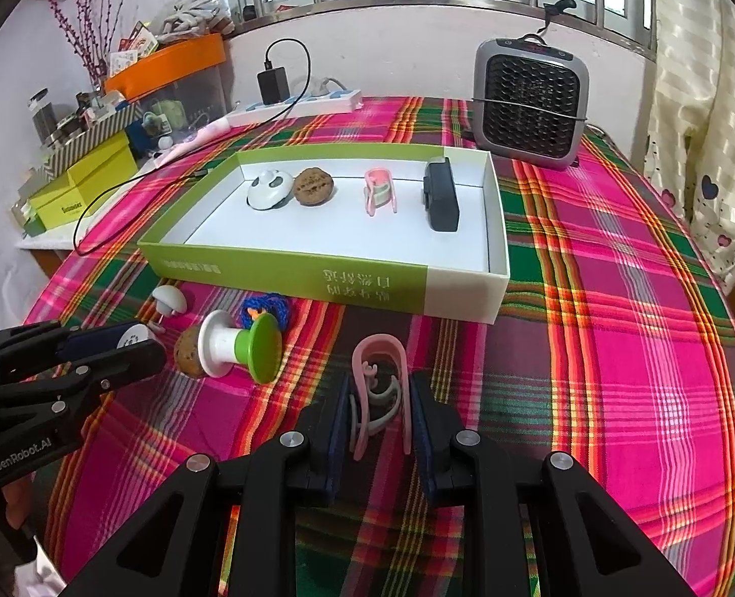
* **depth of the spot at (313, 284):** 6.4 in
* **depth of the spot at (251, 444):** 4.8 in
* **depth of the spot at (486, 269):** 7.0 in
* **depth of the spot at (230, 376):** 5.8 in
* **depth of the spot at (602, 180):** 10.1 in
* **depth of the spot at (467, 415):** 4.9 in
